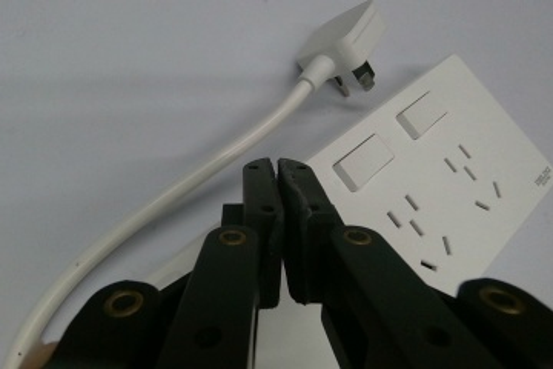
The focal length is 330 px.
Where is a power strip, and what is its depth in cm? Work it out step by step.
Location: (435, 176)
Opposite edges: (377, 110), (497, 251)
Span in pixels = √((497 - 377)² + (251 - 110)²) = 185 px
Real span ≈ 8.3 cm
Distance from the camera = focal length × real span / span in pixels = 330 × 8.3 / 185 = 14.8 cm
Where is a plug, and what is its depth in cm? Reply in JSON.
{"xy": [337, 49], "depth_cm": 15.3}
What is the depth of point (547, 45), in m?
0.238
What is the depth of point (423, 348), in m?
0.048
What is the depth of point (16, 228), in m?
0.126
